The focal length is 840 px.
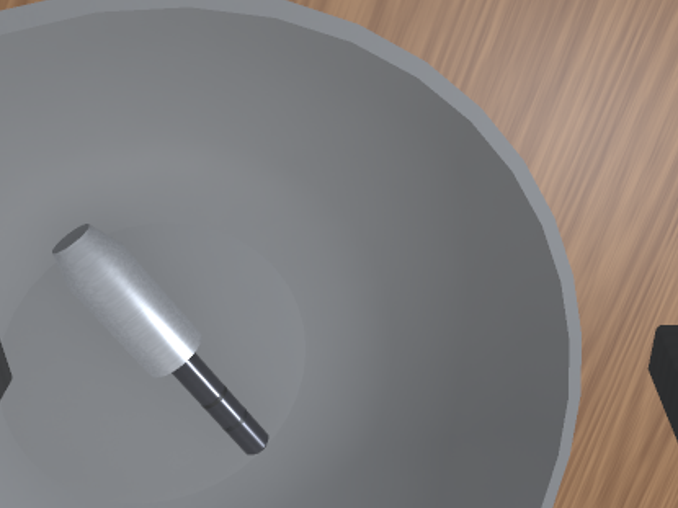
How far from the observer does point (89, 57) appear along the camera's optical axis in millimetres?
135

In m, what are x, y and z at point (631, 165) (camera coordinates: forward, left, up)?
(0.217, -0.077, 0.023)

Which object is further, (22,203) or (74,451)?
(74,451)

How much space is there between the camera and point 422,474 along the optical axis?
0.192m

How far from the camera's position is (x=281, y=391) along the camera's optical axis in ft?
0.637

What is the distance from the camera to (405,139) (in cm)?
15.9

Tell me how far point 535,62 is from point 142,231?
9.9 cm

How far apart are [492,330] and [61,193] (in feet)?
0.300

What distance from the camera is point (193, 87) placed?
0.151m

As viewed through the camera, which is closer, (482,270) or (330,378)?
(482,270)

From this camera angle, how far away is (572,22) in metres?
0.200

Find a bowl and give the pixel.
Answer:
(268, 240)

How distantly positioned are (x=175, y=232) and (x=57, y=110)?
0.038 metres

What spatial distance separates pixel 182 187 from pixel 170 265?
0.055 ft

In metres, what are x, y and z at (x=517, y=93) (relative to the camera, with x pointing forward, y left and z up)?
(0.200, -0.043, 0.038)

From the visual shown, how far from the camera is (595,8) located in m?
0.201

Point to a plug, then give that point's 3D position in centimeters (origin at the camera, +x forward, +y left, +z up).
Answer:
[149, 325], at (16.5, 3.6, -1.4)

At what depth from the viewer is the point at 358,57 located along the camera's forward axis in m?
0.138
